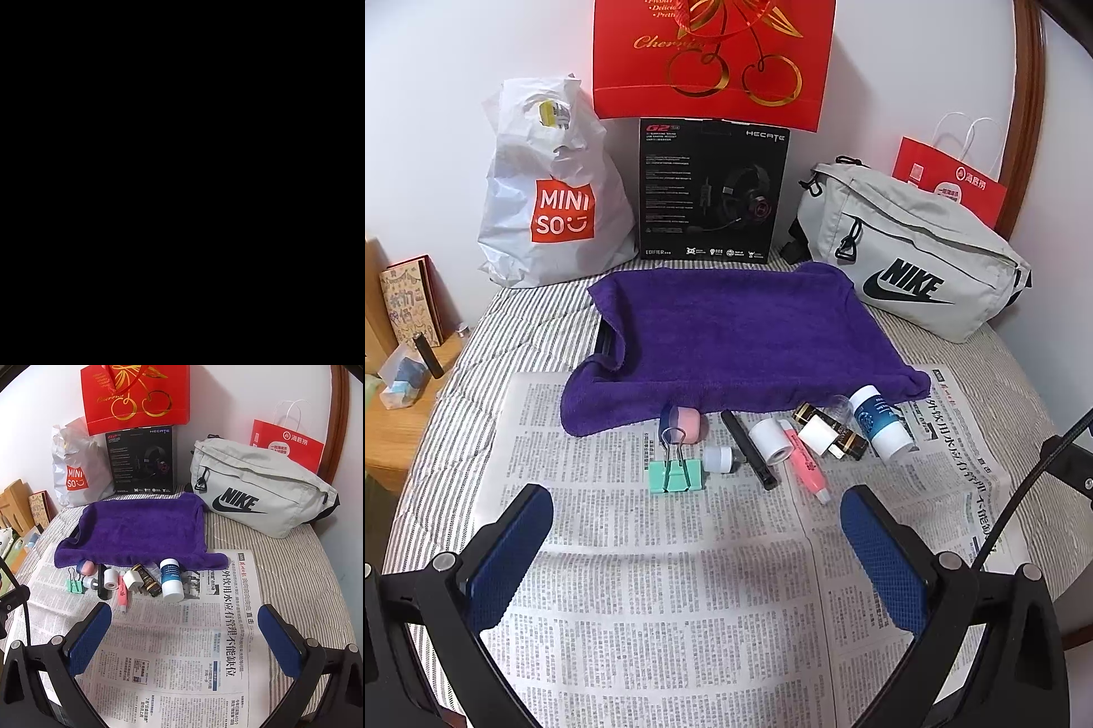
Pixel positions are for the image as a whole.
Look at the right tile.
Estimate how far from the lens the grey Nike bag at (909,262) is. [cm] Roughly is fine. Approx. 44 cm
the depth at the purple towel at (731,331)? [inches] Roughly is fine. Approx. 16 in
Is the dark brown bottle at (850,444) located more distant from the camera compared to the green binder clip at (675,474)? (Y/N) Y
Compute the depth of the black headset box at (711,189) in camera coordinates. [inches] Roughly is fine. Approx. 18 in
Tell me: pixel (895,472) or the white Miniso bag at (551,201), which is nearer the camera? Pixel (895,472)
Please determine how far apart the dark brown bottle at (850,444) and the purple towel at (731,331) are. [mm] Approx. 191 mm
